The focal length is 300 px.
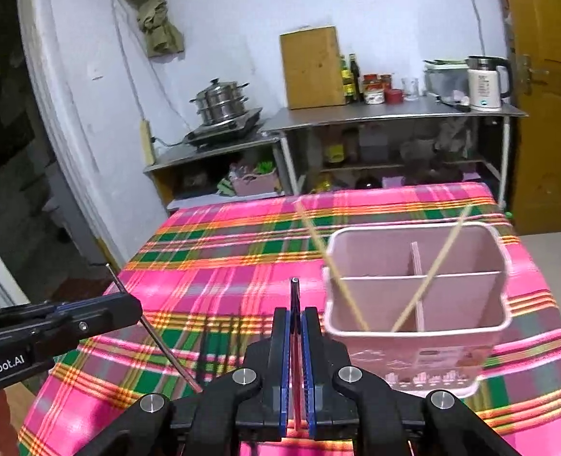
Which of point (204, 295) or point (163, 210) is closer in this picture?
point (204, 295)

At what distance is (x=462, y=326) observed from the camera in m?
0.231

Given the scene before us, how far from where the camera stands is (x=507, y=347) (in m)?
0.239

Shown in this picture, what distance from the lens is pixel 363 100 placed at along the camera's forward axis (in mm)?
1437

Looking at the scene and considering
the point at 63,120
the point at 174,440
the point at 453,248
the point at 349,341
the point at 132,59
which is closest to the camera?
the point at 174,440

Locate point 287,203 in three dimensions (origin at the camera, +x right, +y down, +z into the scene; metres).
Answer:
(0.015, -0.055, 0.656)

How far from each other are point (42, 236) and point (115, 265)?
6.623 feet

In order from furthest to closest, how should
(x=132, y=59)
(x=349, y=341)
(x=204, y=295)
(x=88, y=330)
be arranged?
(x=132, y=59) > (x=204, y=295) > (x=349, y=341) > (x=88, y=330)

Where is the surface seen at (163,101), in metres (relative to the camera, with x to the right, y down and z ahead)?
(-0.691, -0.750, 1.551)

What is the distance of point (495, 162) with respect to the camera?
3.915 feet

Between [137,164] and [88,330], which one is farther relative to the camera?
[137,164]

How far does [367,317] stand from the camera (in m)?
0.250

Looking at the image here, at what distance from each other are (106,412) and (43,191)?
3055 millimetres

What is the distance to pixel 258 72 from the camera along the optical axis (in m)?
1.537

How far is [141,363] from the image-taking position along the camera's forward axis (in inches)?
14.03

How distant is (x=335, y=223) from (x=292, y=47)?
1293 mm

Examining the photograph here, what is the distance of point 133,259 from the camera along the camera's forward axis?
1.987 ft

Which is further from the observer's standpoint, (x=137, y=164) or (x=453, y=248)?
(x=137, y=164)

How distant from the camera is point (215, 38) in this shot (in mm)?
1458

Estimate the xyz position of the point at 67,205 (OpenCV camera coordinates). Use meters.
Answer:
(-1.479, -0.179, 1.677)

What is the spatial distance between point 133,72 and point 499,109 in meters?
1.776

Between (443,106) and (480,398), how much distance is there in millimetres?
1279

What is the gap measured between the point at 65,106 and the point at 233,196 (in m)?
0.959
